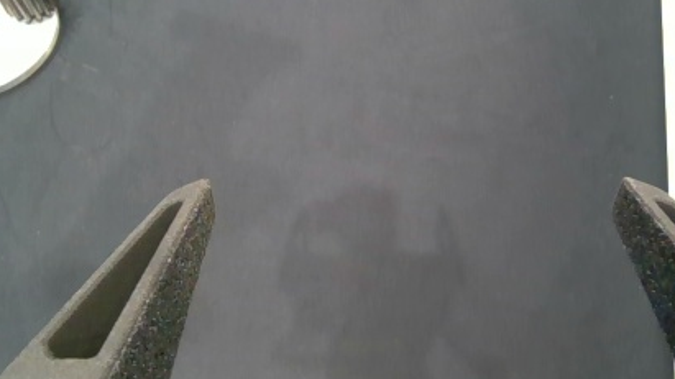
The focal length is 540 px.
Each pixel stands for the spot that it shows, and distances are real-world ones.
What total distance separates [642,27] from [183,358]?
1.619 feet

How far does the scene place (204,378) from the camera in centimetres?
33.2

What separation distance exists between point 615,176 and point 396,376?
9.58 inches

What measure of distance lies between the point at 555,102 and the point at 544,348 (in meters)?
0.211

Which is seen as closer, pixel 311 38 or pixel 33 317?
pixel 33 317

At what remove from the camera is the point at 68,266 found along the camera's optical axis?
35.7 cm

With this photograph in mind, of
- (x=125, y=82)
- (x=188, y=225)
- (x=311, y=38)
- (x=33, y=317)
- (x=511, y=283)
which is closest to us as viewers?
(x=188, y=225)

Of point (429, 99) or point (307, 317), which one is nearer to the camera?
point (307, 317)

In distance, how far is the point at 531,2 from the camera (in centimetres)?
49.9

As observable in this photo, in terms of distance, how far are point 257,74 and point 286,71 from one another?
0.024m

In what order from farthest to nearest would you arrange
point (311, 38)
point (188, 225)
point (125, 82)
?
point (311, 38), point (125, 82), point (188, 225)

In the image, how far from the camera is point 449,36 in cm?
47.2

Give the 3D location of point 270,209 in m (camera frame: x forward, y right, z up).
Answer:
(0.387, -0.048, -0.015)

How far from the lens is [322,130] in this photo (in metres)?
0.419

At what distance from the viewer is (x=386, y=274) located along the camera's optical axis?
0.371 metres

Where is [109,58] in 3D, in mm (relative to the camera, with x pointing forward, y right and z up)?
(432, -178, 102)

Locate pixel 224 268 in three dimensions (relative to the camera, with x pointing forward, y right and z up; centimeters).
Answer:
(36.5, -7.7, -5.4)

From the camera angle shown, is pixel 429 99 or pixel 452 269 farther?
pixel 429 99

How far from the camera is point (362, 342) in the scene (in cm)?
34.9

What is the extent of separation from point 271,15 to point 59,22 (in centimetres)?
16.8

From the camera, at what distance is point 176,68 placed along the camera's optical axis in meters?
0.434

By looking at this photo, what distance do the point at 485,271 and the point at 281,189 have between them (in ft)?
0.523

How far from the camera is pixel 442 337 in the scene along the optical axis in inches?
13.96
